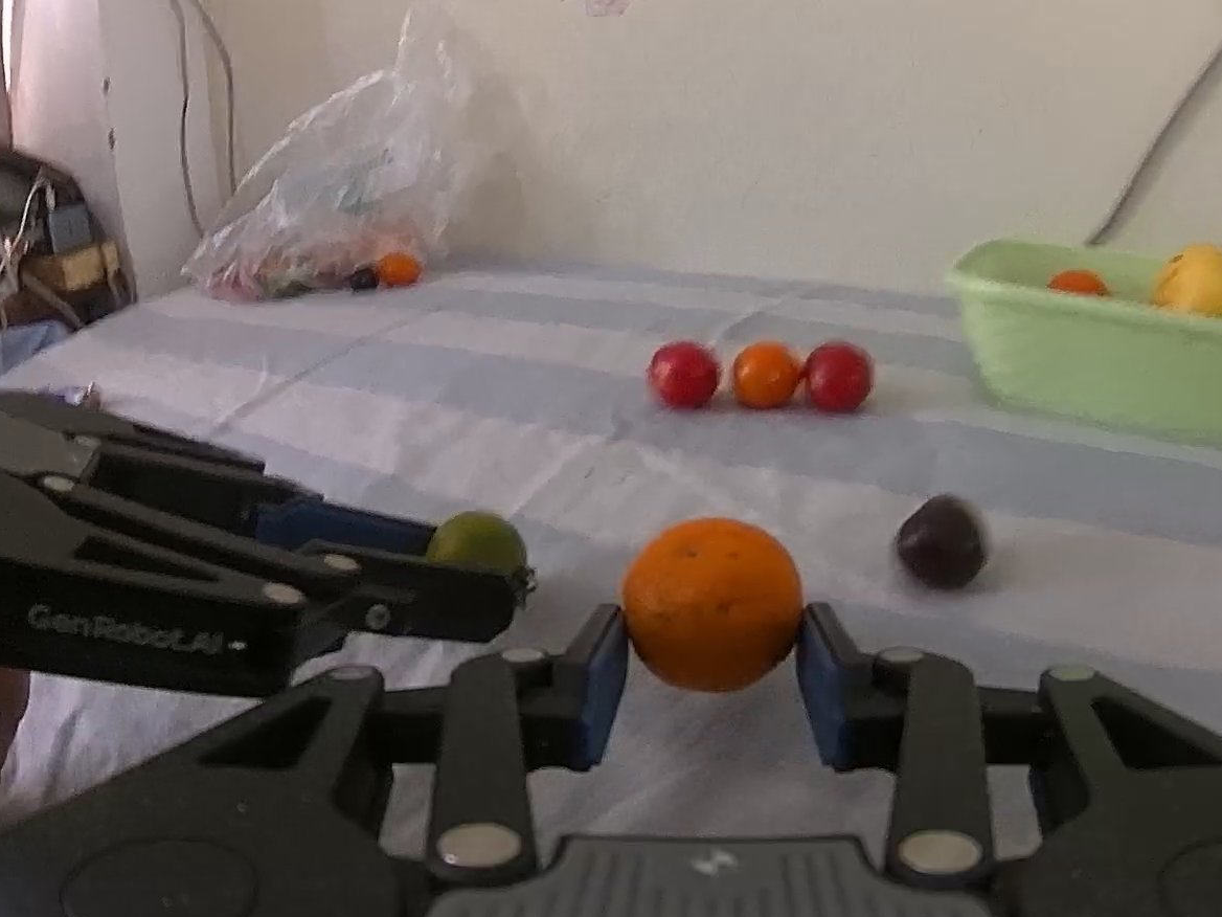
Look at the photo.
If the two vertical halves of the frame changed places, would the red fruit at pixel column 840, row 373 be found to the right of the centre line? -> No
Which side edge, left or right, would the dark purple fruit at pixel column 938, row 542 leave the frame through if it took the shortest horizontal path out? -> Right
If y increases upward from the bottom of the image, is the y of the orange fruit at pixel column 713, row 599 minus the y of the red fruit at pixel column 840, row 373 negative or positive? -> Negative
With y growing downward, would a filter keeping objects whose y is greater than the y of the orange fruit at pixel column 713, row 599 keep the red fruit at pixel column 840, row 373? -> No
